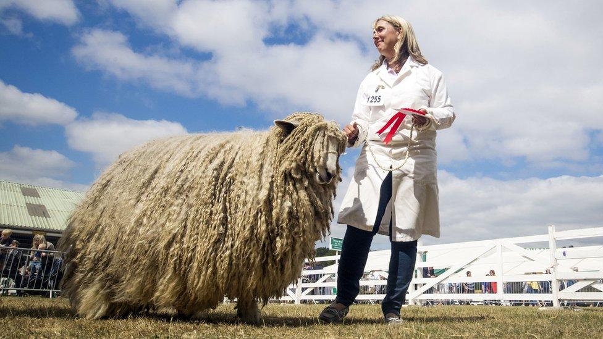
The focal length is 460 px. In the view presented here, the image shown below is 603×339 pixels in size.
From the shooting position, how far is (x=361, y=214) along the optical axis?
180 inches

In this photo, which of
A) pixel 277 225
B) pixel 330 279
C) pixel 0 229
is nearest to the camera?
pixel 277 225

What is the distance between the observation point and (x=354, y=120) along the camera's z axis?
4.98 meters

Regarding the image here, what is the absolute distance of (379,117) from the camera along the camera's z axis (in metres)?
4.80

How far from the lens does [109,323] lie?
163 inches

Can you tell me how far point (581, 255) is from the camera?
988 cm

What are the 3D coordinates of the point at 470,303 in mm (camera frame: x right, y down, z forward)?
(5872, 4659, 16016)

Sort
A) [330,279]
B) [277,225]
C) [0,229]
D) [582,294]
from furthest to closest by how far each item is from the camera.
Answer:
1. [0,229]
2. [330,279]
3. [582,294]
4. [277,225]

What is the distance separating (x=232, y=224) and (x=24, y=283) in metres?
12.1

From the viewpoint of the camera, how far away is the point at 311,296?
15.9 meters

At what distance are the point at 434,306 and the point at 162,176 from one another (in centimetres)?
763

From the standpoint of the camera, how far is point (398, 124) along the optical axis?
4477 mm

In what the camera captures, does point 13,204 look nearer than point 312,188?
No

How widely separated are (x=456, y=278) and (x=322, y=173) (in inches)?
396

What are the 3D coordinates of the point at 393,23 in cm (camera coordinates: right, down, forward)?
(96, -152, 481)

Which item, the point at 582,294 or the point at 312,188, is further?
the point at 582,294

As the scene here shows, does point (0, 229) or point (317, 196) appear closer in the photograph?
point (317, 196)

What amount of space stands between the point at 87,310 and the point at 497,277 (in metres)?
10.2

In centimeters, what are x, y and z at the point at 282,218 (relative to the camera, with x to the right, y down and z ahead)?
(-18, 45, 419)

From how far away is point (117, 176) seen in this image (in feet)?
16.8

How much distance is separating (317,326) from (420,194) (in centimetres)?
158

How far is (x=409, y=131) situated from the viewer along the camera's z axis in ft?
14.9

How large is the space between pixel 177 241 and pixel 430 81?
293 cm
